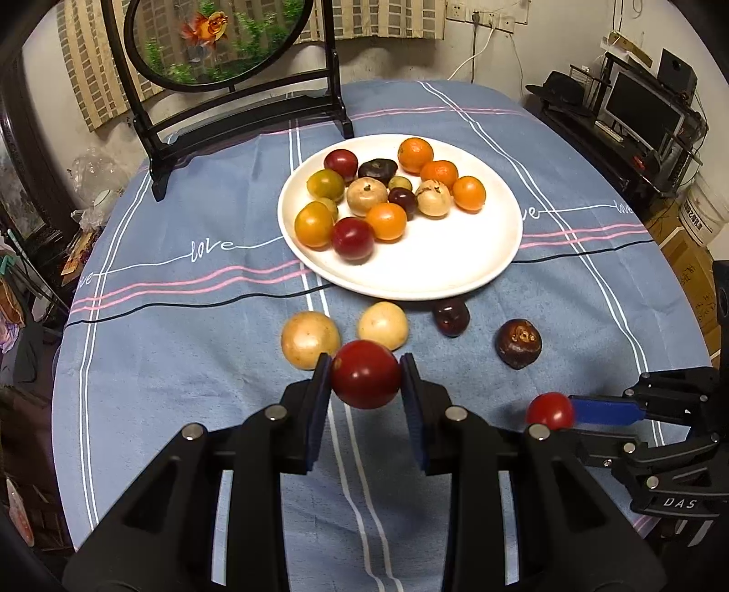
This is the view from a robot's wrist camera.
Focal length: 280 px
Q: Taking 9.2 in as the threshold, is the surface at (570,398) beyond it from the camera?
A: no
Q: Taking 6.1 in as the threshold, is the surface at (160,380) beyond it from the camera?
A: yes
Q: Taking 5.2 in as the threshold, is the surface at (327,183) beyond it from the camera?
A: yes
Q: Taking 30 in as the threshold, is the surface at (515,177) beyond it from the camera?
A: no
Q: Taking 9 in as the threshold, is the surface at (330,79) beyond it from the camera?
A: yes
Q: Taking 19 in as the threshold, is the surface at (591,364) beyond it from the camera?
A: no
